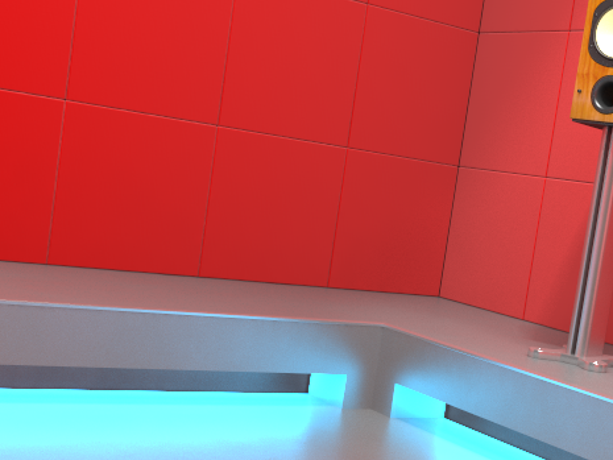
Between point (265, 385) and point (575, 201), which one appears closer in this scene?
point (265, 385)

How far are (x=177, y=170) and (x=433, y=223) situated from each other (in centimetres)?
104

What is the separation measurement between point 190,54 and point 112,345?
4.02ft

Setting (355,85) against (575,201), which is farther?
(355,85)

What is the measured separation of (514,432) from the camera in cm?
311

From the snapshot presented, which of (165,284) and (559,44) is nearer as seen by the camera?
(165,284)

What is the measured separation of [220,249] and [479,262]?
96 centimetres

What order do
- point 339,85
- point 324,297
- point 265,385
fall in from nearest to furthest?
point 265,385
point 324,297
point 339,85

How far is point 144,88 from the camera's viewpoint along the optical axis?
3.77 metres

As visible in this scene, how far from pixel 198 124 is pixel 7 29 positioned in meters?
0.65

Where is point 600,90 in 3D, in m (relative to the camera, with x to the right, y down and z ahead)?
(0.76, -0.37, 3.02)

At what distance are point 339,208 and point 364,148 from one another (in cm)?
23

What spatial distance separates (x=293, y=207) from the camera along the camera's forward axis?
408 centimetres

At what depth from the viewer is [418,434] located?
310 cm

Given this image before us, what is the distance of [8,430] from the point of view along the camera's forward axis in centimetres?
262

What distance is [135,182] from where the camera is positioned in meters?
3.79

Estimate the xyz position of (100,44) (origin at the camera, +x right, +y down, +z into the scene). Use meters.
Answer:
(-0.61, -0.56, 3.69)

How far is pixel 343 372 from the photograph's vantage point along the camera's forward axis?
10.8ft

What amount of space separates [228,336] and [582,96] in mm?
1122

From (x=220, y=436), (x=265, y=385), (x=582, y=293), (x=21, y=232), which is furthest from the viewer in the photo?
(x=21, y=232)

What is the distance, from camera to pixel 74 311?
2.89 m

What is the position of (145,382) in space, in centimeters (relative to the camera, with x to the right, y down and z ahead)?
(-43, 42, 322)

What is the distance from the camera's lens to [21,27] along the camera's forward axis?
3.57m
